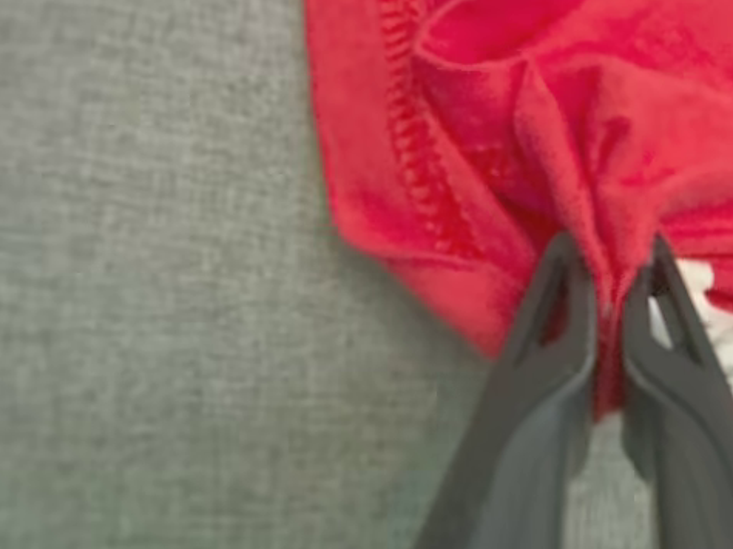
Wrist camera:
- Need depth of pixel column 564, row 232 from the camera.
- It's about 9.8 cm away.
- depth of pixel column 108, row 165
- The camera is 10.7 cm from pixel column 108, row 165.
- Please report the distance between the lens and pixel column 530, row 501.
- The depth is 6.7 cm.
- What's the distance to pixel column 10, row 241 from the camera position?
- It's 10.2 cm away.
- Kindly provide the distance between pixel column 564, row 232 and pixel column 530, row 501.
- Just about 4.2 cm.
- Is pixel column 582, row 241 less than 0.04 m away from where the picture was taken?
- No.
